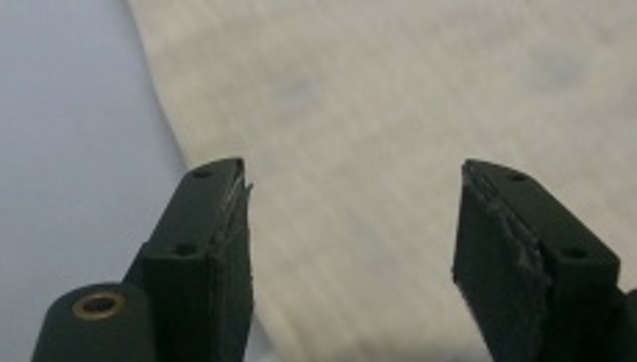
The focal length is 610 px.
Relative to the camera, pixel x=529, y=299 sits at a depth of 8.3 centimeters.
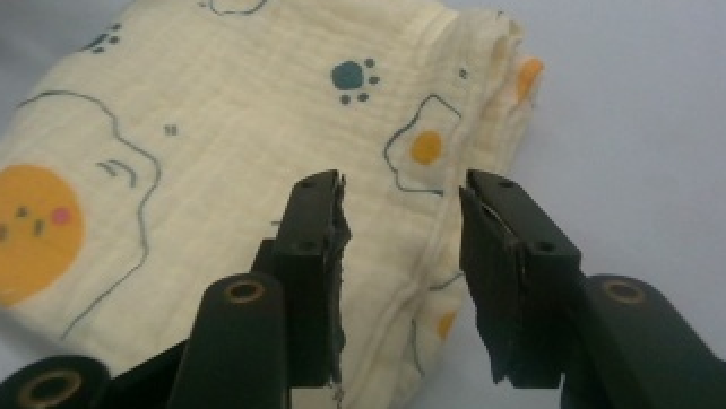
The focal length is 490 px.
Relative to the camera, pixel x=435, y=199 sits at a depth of 13.0 centimeters.
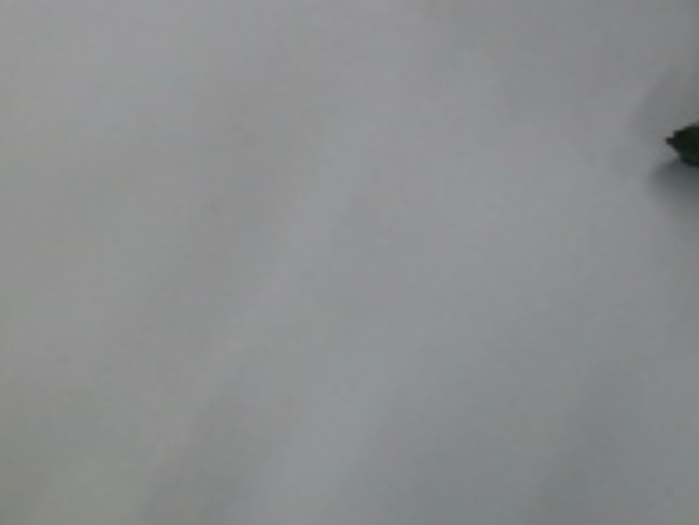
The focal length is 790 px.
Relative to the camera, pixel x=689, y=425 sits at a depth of 23.7 centimeters.
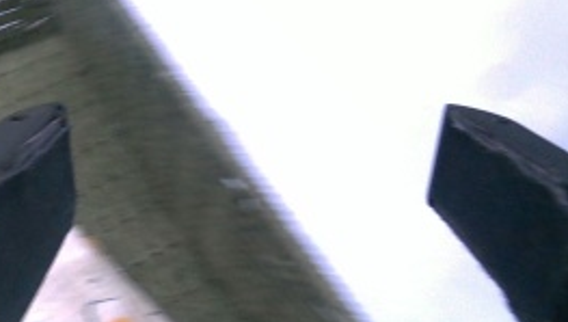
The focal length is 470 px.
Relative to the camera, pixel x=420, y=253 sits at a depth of 28.9 centimeters.
